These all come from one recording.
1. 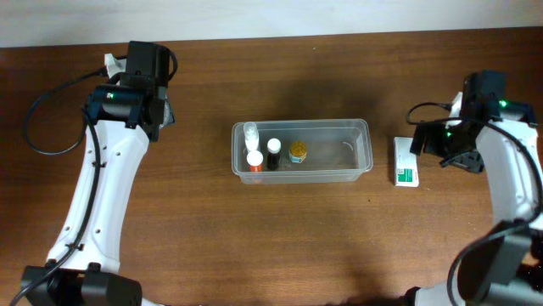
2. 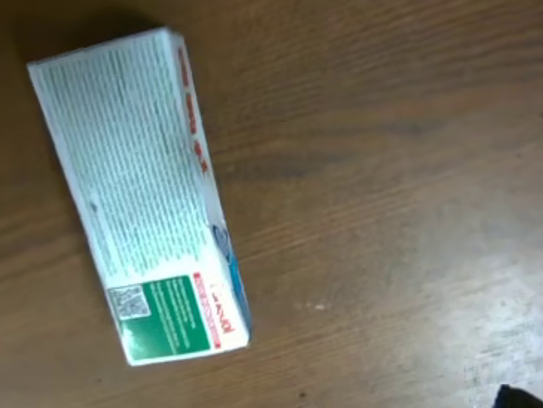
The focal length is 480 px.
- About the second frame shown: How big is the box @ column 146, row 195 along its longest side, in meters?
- 0.12 m
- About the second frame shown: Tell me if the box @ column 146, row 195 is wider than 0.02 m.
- yes
